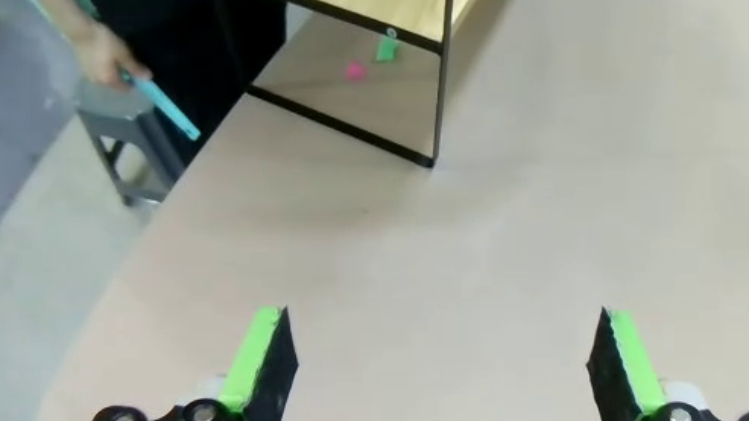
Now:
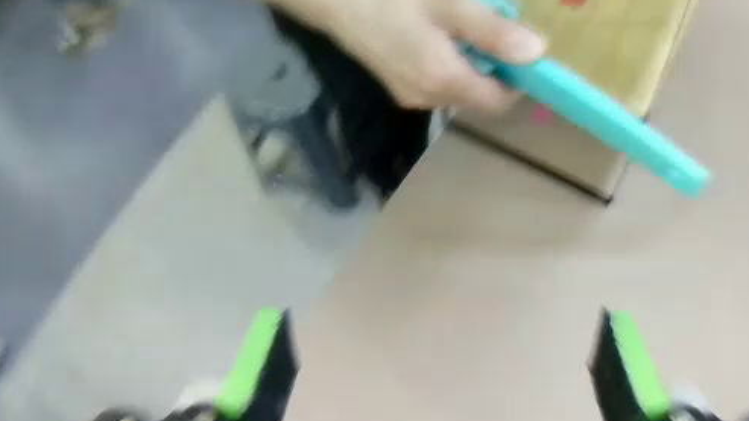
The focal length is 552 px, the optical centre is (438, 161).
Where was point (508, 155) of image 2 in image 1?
[314, 120]
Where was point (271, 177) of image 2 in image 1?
[133, 189]
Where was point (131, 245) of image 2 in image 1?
[3, 270]
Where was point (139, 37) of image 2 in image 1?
[7, 52]
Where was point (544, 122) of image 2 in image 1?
[359, 80]
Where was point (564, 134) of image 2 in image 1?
[382, 92]
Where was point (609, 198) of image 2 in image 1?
[431, 162]
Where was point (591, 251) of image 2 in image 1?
[413, 224]
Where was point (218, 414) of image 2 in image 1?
on the gripper
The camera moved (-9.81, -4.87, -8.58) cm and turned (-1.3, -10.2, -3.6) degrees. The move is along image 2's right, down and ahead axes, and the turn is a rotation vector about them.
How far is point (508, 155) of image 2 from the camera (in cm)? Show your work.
Match in image 1: (314, 120)
Lens distortion: small
Corrected for the turn = (314, 120) rotated by (1.3, 10.2, 3.6) degrees = (417, 104)
Shift in x = 417 - 508 = -91 px
Pixels from centre = 417 - 438 = -21 px
Depth = (focal length * move right - pixels from centre * move ahead) / shift = (552 * (-9.81) - (-21) * (-8.58)) / (-91) = (-5415.12 - 180.18) / (-91) = -5595.3 / (-91) = 61.5 cm
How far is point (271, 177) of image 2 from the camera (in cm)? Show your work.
Match in image 1: (133, 189)
Lens distortion: too large to triangulate
Depth ~ 167.1 cm
